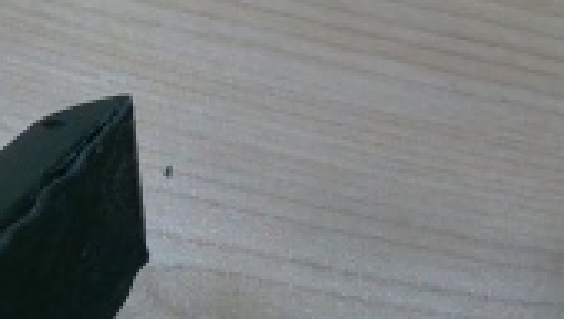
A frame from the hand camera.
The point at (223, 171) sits thirteen centimetres from the camera.
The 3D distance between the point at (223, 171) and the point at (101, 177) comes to five centimetres.
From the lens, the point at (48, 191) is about seven centimetres away.
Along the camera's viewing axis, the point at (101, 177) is nine centimetres out.
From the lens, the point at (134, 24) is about fifteen centimetres away.
